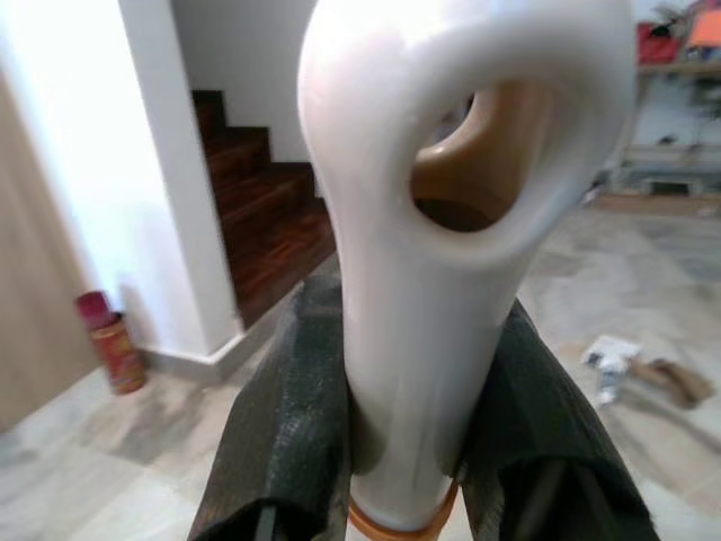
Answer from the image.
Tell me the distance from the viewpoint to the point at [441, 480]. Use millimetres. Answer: roughly 74 millimetres
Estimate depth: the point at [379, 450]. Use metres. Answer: roughly 0.071 metres
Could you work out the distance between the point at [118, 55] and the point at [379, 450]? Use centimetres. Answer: roughly 112.5 centimetres
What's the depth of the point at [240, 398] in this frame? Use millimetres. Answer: roughly 88 millimetres
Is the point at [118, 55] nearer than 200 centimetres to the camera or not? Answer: yes
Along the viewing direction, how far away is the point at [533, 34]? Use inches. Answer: roughly 1.7 inches
